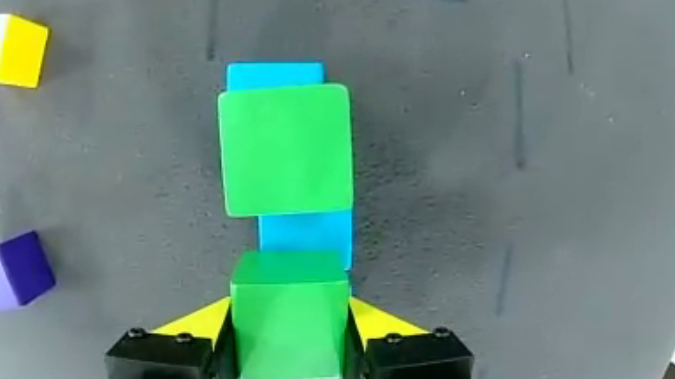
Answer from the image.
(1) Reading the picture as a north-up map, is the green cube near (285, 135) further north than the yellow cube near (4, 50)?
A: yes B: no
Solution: B: no
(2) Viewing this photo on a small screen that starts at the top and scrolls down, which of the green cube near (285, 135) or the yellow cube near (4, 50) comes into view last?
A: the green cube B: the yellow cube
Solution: A: the green cube
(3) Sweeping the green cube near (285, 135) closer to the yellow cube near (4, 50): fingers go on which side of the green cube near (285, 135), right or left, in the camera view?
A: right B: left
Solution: A: right
